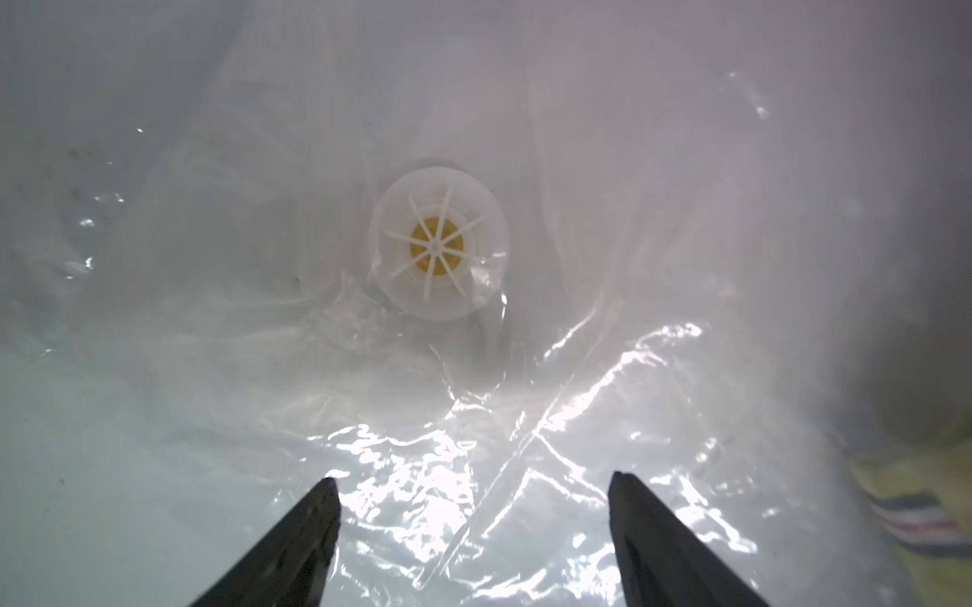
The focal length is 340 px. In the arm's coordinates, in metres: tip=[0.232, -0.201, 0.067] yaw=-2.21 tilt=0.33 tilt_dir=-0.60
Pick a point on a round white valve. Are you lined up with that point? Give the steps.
Round white valve: pixel (438, 242)
Where the gripper would land: (482, 405)
Offset right in the picture ≈ -0.018 m
Offset up in the picture ≈ 0.065 m
Picture right, in the arm's axes = (cos(yaw), sin(yaw)) = (cos(-2.21), sin(-2.21)) = (-0.597, -0.803)
Picture up, in the arm's axes = (-sin(yaw), cos(yaw)) = (0.803, -0.597)
Move = offset right * picture right + offset up * picture up = -0.018 * (-0.597, -0.803) + 0.065 * (0.803, -0.597) = (0.063, -0.024) m
Target = tip + move = (0.232, -0.201) + (0.063, -0.024) = (0.295, -0.225) m
Distance to move = sqrt(0.063^2 + (-0.024)^2) = 0.067 m
Lined up (within 0.02 m)? 0.067 >= 0.02, so no
